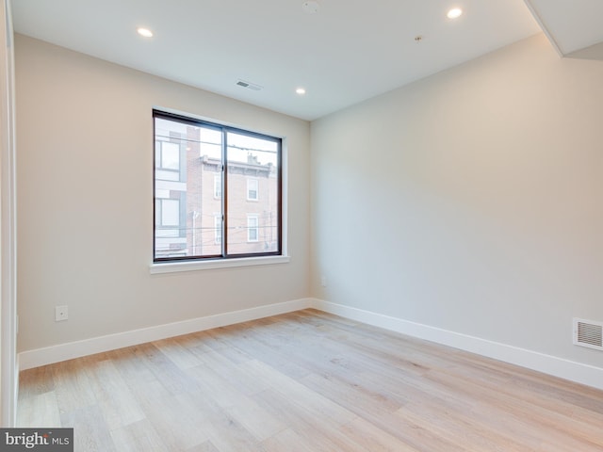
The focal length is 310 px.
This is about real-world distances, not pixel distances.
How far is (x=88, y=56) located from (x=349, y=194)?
2.97m

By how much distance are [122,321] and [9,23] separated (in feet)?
7.80

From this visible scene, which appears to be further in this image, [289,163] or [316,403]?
[289,163]

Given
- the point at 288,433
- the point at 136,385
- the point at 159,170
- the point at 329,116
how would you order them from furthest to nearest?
the point at 329,116, the point at 159,170, the point at 136,385, the point at 288,433

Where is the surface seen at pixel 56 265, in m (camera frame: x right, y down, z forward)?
(-2.05, 0.33, 2.62)

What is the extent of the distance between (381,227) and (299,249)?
1303 millimetres

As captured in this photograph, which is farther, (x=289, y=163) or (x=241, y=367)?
(x=289, y=163)

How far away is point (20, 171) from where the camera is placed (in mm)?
2451

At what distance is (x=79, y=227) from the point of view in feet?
8.96

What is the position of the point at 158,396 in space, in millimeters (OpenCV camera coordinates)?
(-960, 1150, 2109)

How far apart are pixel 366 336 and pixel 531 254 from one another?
1.67 meters

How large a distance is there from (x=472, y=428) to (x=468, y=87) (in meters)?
2.71

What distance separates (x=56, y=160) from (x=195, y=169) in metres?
1.27

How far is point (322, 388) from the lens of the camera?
222 centimetres

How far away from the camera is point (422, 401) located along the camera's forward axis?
2.06 metres

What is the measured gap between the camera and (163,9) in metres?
2.21

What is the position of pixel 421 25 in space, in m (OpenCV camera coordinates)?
(0.90, -1.51, 2.36)

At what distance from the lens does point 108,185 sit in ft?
9.45

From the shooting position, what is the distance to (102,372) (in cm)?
244

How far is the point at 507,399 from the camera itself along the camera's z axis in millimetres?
2072

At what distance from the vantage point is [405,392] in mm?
2174

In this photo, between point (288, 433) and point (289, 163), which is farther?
point (289, 163)

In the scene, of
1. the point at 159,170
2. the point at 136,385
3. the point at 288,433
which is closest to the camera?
the point at 288,433
